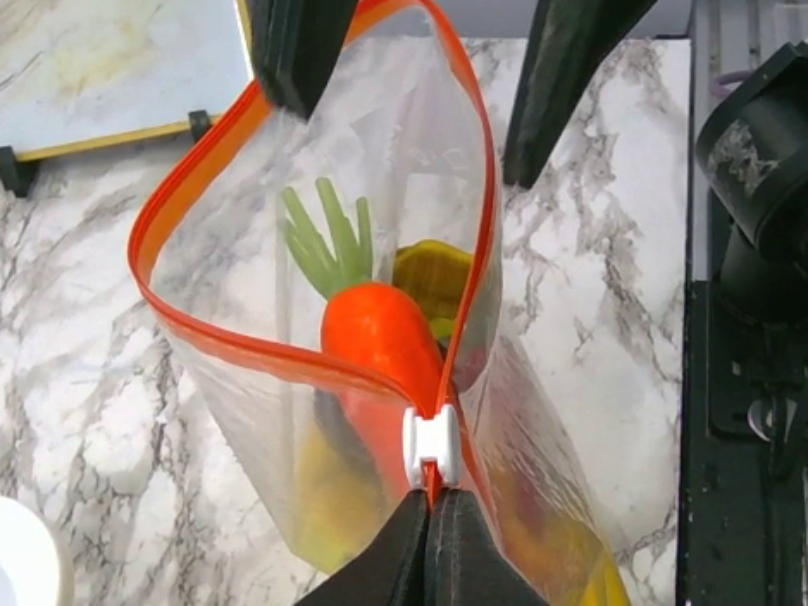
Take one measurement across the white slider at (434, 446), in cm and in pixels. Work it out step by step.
True size ~ 1.0 cm
Edges: (404, 449), (459, 444)
Size in the image = sqrt((459 - 404)**2 + (449 - 444)**2) = 55 px
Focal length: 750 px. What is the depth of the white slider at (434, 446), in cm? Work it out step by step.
Depth = focal length * true size / size in the image = 750 * 1.0 / 55 = 13.6 cm
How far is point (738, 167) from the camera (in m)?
0.35
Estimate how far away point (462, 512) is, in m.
0.13
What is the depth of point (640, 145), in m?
0.53
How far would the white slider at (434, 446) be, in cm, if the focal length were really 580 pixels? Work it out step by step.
Depth = focal length * true size / size in the image = 580 * 1.0 / 55 = 10.5 cm
